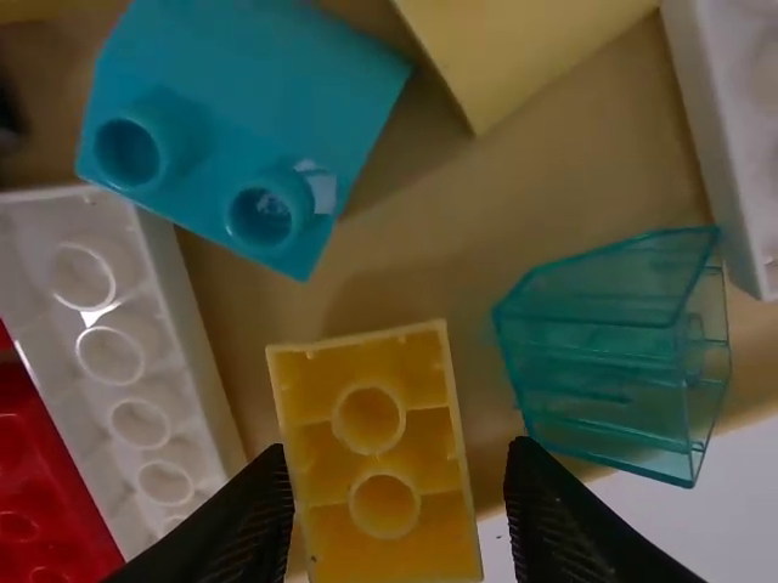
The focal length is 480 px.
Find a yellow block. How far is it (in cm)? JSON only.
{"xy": [379, 456], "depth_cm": 8.1}
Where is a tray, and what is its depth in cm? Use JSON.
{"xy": [486, 213], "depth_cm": 8.9}
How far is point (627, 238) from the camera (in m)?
0.089
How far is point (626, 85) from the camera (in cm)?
7.9
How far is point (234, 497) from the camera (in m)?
0.069
